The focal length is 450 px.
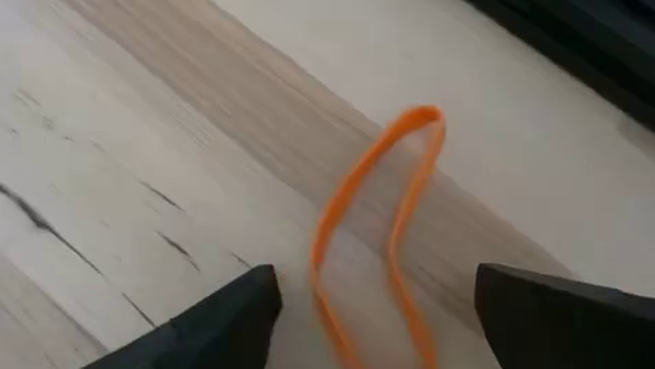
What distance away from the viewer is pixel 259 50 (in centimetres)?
13.1

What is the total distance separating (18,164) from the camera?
11.6cm

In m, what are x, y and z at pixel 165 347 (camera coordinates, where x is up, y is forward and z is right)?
(-0.025, 0.066, -0.024)

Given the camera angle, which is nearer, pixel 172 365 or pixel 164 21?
pixel 172 365

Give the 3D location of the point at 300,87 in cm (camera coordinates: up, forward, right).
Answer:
(2.7, 12.8, -0.8)

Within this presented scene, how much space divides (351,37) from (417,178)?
0.047 meters

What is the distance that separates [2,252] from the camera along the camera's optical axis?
0.357 ft

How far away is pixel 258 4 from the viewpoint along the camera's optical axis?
0.136 m

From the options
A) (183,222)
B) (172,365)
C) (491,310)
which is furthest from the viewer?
(183,222)

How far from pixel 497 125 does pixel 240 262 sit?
81 millimetres

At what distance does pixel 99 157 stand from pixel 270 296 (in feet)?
0.199

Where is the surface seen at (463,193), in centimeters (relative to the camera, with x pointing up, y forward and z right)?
(-0.2, 12.1, 3.7)

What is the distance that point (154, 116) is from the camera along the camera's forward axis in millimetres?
123

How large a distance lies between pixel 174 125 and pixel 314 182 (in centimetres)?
4.1

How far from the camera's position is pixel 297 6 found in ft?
0.448

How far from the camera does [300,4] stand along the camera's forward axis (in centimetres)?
13.7

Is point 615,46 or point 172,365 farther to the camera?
point 615,46

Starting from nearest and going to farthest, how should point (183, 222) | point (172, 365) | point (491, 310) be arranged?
1. point (172, 365)
2. point (491, 310)
3. point (183, 222)

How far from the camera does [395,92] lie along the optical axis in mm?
129

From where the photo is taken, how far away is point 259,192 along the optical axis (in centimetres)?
11.8

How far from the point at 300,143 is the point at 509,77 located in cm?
6.6

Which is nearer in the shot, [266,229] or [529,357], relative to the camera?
[529,357]

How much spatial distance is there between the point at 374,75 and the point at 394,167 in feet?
0.094
